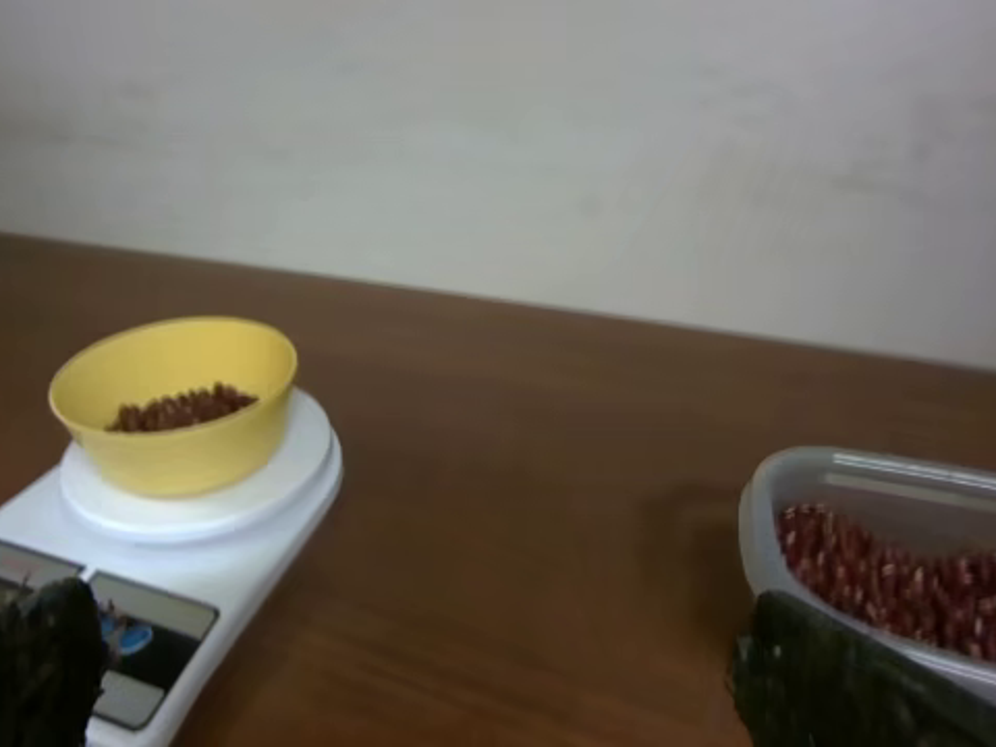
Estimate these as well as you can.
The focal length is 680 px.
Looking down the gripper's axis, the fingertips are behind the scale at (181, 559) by 17.4 centimeters.
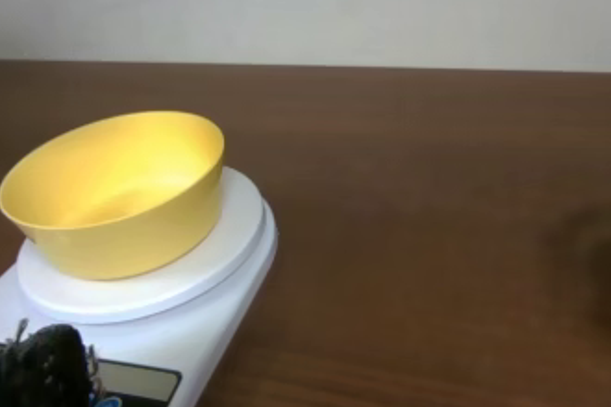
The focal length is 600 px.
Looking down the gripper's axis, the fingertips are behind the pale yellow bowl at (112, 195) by 26.2 centimeters.
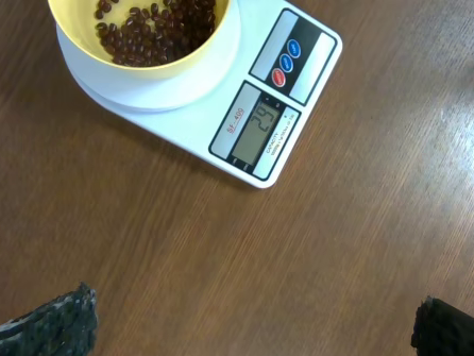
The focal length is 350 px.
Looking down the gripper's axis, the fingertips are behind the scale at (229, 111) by 21.5 centimeters.
